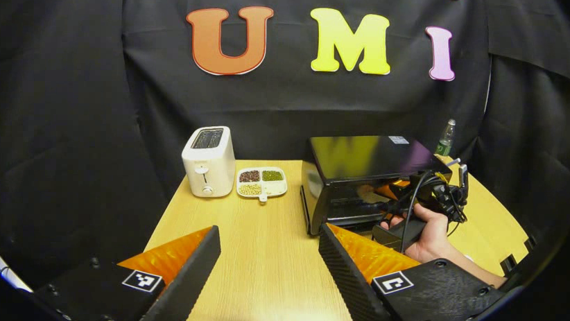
<question>Give the depth of the table at 265,290 relative to the camera.</question>
<answer>14.3 inches</answer>
<question>How far apart are the table at 265,290 and point 260,154 in real space, point to point?</question>
<answer>24.2 inches</answer>
<question>Tell me the distance between point 266,264 and point 320,219.</question>
<answer>6.2 inches</answer>
<question>Work out how far point 304,125 is from the camera's viewpoint.</question>
<answer>33.0 inches</answer>
<question>Of point 320,219 and point 260,154, which one is farther from the camera?</question>
<answer>Point 260,154</answer>
<question>Can you tell me which is farther away, point 266,264 or point 190,214?</question>
<answer>Point 190,214</answer>
<question>Now find how far point 190,214 is from point 440,85.</question>
<answer>44.2 inches</answer>
